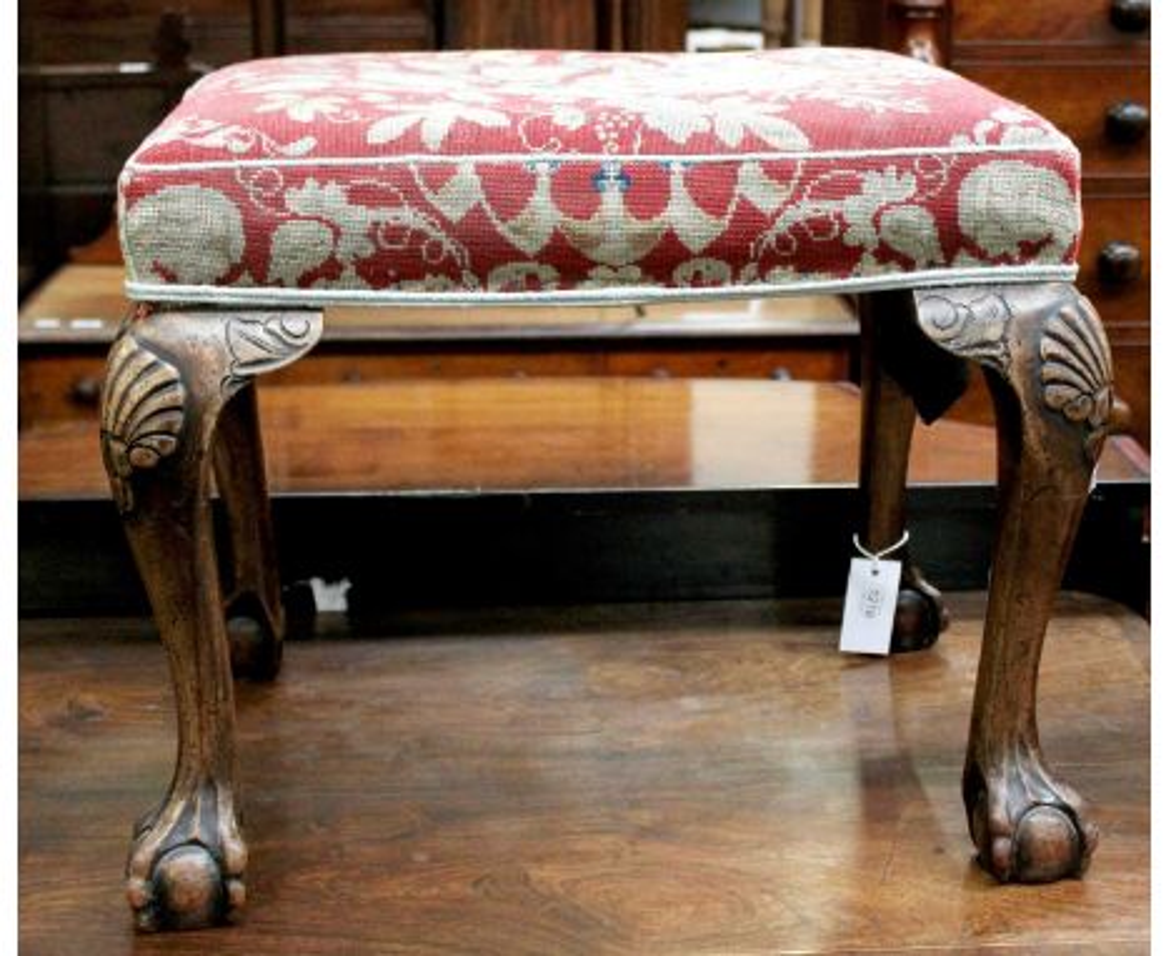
camera depth of the paper price tag near (869, 606) ... 2.04 meters
real distance the ball and claw foot near (186, 872) to the spot at pixel (43, 704) ... 0.38 meters
the upholstered seat cushion depth (from camera) ... 1.65 meters
the stool distance to camera ... 1.65 meters
farther of the spot at pixel (43, 704) and the ball and claw foot near (186, 872) ... the spot at pixel (43, 704)
the spot at pixel (947, 309) distance from lens ... 1.68 meters
lens-to-spot at pixel (96, 809) distance ... 1.87 meters
